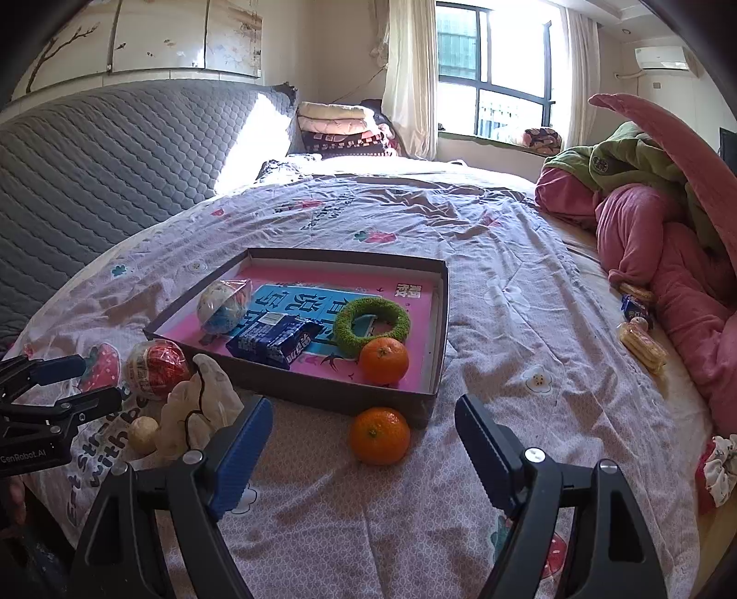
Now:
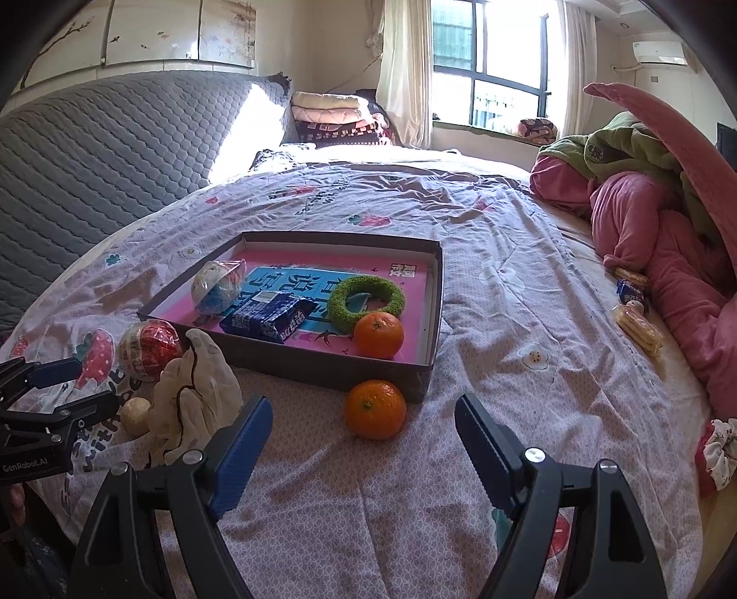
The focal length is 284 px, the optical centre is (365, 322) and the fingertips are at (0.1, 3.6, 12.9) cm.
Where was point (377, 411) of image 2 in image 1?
[381, 439]
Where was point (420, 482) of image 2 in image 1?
[422, 507]
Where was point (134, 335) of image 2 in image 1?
[141, 356]
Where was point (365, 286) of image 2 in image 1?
[371, 308]
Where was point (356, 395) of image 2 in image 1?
[361, 422]
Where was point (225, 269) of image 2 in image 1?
[231, 289]
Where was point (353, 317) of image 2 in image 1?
[358, 341]
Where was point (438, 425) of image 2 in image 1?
[441, 452]
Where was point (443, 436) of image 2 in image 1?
[445, 461]
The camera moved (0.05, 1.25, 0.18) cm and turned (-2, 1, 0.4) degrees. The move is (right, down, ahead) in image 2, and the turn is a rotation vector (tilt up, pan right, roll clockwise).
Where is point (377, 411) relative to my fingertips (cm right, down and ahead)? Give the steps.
In image 1: (381, 439)
Lens distortion: too large to triangulate
Estimated depth ≈ 16.4 cm
Right of the camera ≈ 0.7 cm
Down from the camera ≈ 5.3 cm
From the fingertips = (right, down, depth) − fingertips = (0.7, 5.3, 16.4) − (0.1, 3.6, 12.9) = (0.6, 1.7, 3.5) cm
Between the fingers? no
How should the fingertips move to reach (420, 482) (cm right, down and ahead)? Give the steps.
In image 1: (422, 507)
Lens distortion: too large to triangulate
Estimated depth ≈ 14.7 cm
Right of the camera ≈ 3.2 cm
Down from the camera ≈ 9.5 cm
From the fingertips = (right, down, depth) − fingertips = (3.2, 9.5, 14.7) − (0.1, 3.6, 12.9) = (3.1, 5.9, 1.8) cm
Between the fingers? no
